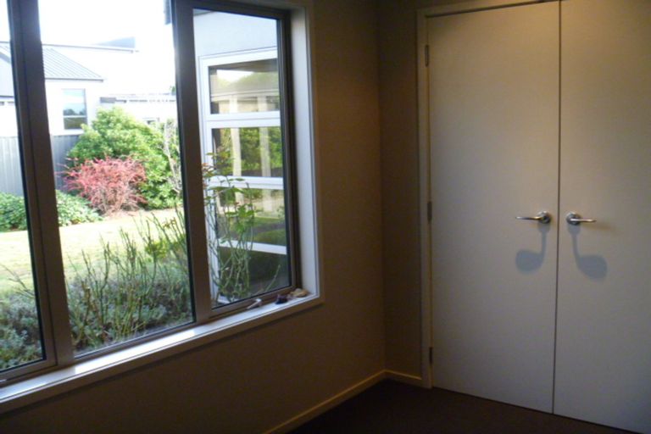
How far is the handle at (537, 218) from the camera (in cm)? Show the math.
Endpoints: (516, 216), (550, 222)
True span: about 16.6 cm
Span in pixels = sqrt((550 - 516)^2 + (222 - 216)^2) = 35 px
Focal length: about 630 px
Depth = focal length * true span / span in pixels = 630 * 16.6 / 35 = 298.8 cm
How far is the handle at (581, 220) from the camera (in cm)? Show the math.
Endpoints: (567, 213), (593, 223)
True span: about 12.9 cm
Span in pixels = sqrt((593 - 567)^2 + (223 - 213)^2) = 28 px
Depth = focal length * true span / span in pixels = 630 * 12.9 / 28 = 290.2 cm
